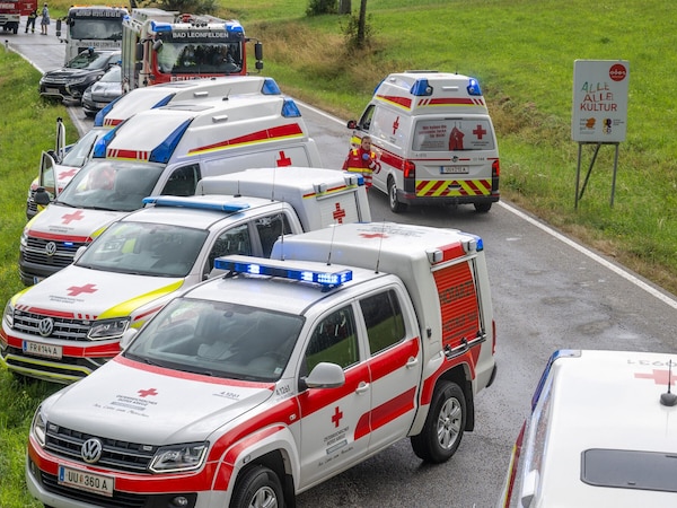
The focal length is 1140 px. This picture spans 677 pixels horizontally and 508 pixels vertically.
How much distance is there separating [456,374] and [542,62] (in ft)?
99.1

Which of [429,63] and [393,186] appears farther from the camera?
[429,63]

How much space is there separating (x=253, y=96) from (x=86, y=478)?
38.0ft

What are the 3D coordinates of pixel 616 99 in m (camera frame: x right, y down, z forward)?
(4.88, -2.71, 20.17)

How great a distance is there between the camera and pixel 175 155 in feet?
51.3

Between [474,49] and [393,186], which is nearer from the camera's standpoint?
[393,186]

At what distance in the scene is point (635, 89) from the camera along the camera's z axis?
33.7 meters

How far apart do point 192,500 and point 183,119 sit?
31.5ft

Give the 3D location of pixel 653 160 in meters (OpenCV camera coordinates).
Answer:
(7.08, -2.09, 25.79)

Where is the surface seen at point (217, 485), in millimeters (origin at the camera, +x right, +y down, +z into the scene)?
(-764, 1461, 7196)

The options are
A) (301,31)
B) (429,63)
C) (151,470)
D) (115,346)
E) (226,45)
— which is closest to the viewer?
(151,470)

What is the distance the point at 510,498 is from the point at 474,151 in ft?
47.0

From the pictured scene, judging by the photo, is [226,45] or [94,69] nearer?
[226,45]

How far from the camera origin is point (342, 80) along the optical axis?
137ft

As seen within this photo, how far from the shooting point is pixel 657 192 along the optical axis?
76.4 ft

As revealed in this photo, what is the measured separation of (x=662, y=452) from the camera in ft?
18.4

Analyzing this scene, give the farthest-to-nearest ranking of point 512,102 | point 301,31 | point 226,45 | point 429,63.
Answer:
point 301,31, point 429,63, point 512,102, point 226,45

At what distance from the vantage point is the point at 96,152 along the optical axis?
16.0 metres

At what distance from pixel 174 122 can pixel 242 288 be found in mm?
7587

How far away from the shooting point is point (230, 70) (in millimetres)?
26589

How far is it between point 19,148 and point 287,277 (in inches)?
794

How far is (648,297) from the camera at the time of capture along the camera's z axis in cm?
1553

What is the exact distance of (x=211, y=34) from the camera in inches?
1039
